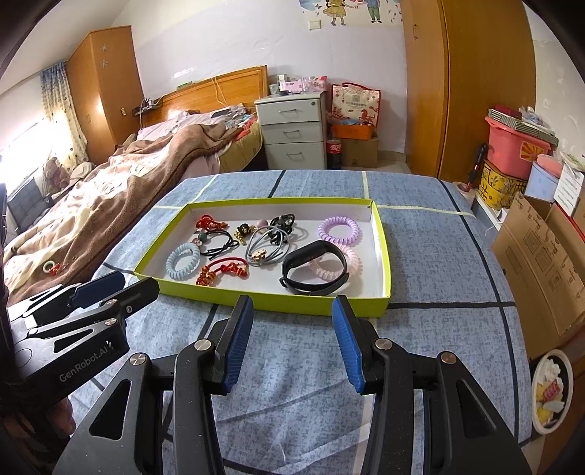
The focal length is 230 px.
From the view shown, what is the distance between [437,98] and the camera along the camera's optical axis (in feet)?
2.266

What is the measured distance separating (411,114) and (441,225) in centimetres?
141.9

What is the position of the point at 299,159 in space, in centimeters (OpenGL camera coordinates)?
(5.6, 55.7, -137.6)

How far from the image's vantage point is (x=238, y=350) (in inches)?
3.29

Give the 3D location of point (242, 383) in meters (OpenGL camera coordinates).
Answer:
(-0.039, -0.113, -0.157)

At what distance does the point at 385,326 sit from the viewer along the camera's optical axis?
0.588 ft

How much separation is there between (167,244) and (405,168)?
169.7 cm

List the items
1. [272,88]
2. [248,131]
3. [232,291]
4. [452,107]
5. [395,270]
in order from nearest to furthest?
1. [232,291]
2. [395,270]
3. [452,107]
4. [248,131]
5. [272,88]

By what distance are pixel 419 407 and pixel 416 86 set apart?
5.014 ft

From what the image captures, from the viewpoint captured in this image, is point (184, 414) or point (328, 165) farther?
point (328, 165)

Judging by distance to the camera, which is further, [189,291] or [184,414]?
[189,291]

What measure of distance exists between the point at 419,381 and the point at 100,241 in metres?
0.708

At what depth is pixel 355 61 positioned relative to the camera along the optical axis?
1.177 metres

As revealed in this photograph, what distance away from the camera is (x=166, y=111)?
165.0cm

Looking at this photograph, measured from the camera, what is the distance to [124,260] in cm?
29.0

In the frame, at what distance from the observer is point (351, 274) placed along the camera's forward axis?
8.85 inches

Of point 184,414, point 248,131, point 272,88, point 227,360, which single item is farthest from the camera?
point 272,88

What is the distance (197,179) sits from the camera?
47.2cm

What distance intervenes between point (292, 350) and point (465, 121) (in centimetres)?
108.9

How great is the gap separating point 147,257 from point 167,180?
0.559 meters

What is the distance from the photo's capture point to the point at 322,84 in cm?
124.7

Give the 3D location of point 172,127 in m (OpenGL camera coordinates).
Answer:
(-0.965, 0.962, -1.460)

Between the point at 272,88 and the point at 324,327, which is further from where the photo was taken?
the point at 272,88
